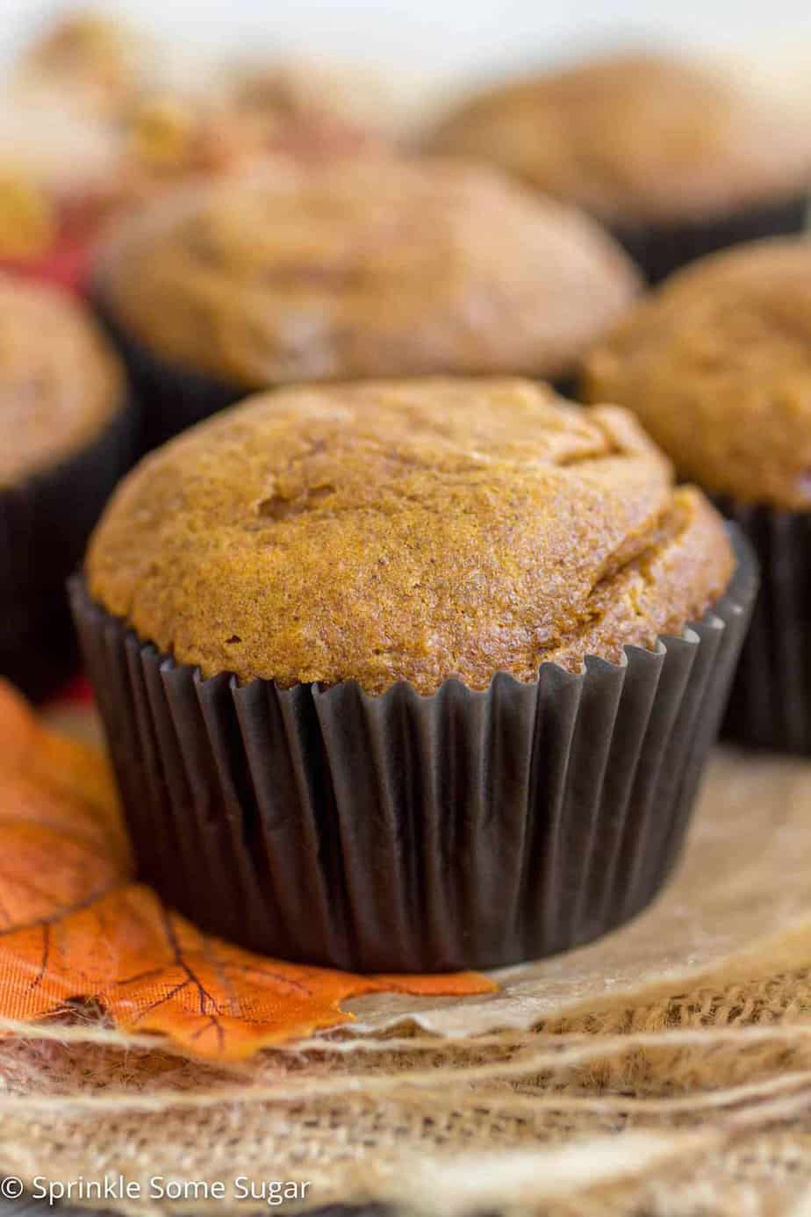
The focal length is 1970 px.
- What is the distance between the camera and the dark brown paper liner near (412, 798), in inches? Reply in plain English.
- Roughly 7.7 inches from the viewpoint.
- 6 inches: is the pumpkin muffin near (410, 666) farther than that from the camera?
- yes
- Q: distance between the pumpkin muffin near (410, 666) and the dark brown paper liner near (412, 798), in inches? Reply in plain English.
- Just about 0.6 inches.
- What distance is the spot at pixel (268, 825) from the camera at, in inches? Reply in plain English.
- About 7.9 inches.
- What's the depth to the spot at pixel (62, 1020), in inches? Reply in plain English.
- Roughly 7.6 inches.
